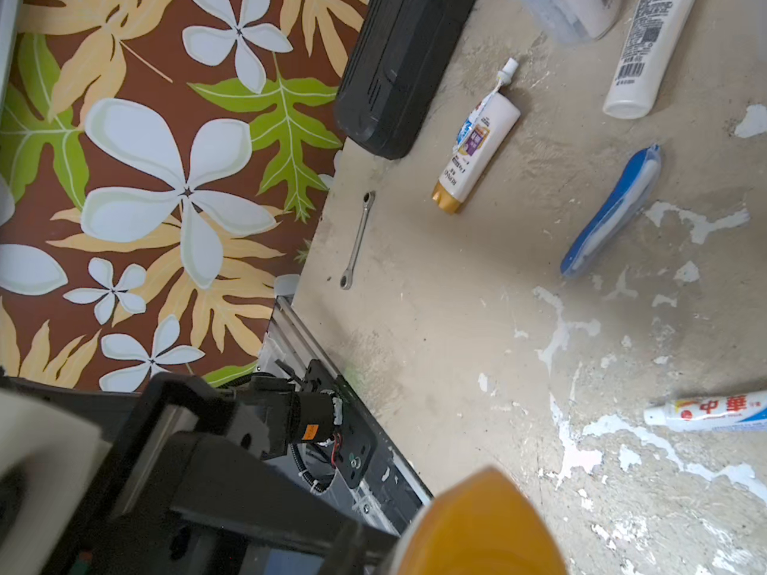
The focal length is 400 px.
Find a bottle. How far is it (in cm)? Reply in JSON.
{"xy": [650, 61], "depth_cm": 29.2}
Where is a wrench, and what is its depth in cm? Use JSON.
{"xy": [369, 198], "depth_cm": 59.0}
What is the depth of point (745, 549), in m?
0.23
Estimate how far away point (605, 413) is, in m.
0.30
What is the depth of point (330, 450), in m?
0.54
